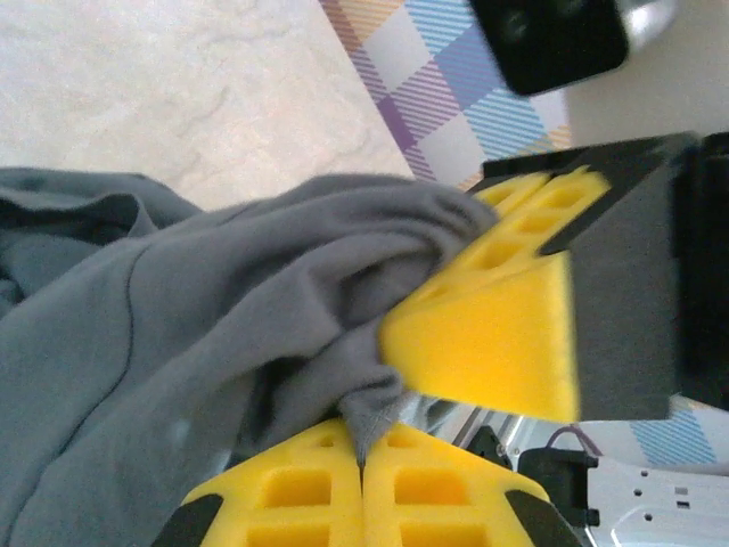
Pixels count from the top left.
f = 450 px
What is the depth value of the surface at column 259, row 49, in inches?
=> Somewhere near 19.9 in.
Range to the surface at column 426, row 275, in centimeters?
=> 9.6 cm or so.
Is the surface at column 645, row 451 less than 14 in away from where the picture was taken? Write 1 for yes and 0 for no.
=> 0
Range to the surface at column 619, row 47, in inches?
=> 4.3 in from the camera.
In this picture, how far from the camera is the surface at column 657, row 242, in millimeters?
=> Depth: 88 mm.
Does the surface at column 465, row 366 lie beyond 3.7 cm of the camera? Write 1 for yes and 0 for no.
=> 1
